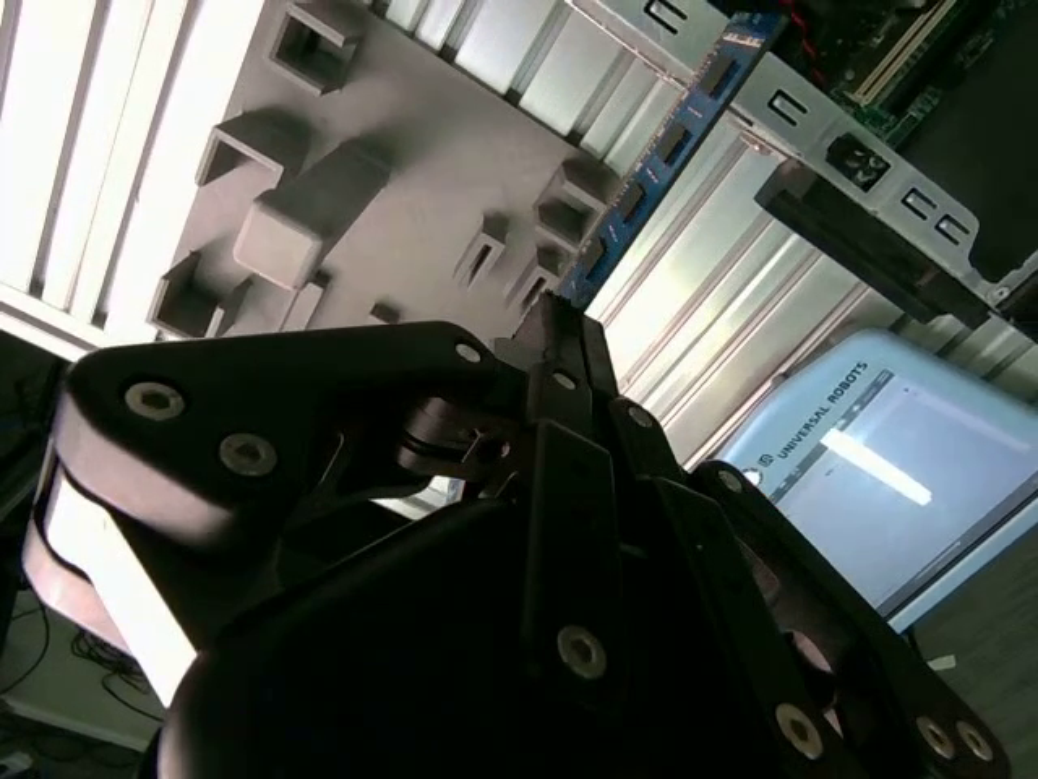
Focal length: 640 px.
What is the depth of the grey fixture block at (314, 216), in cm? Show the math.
True span ≈ 2.9 cm
Endpoints: (278, 187), (341, 238)
Span in pixels = √((341 - 278)² + (238 - 187)²) = 81 px
Depth = focal length · true span / span in pixels = 640 · 2.9 / 81 = 22.9 cm
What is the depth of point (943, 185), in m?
0.288
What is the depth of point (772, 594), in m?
0.106
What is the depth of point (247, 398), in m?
0.080
